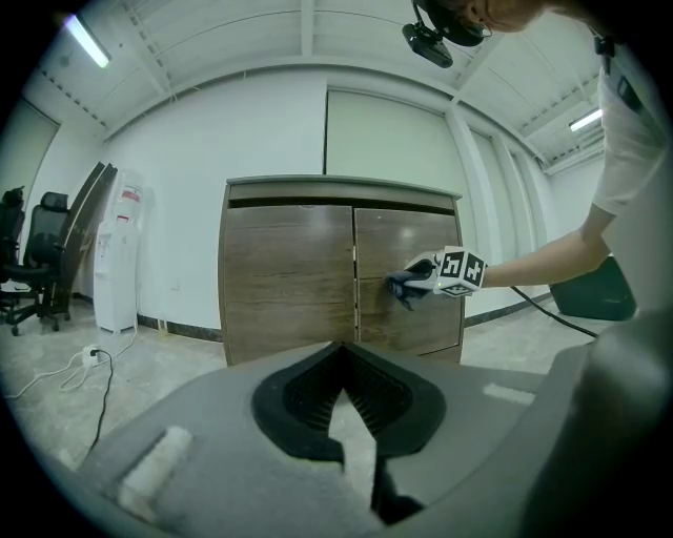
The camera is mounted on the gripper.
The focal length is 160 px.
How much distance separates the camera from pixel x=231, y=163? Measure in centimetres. 90.5 centimetres
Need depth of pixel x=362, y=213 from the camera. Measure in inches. 16.7 inches
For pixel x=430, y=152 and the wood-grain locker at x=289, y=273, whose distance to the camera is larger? pixel x=430, y=152
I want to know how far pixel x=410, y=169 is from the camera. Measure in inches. 47.7 inches
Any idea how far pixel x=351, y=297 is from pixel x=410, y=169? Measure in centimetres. 138.0 centimetres
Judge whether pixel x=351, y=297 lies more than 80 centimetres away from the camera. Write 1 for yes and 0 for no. 0
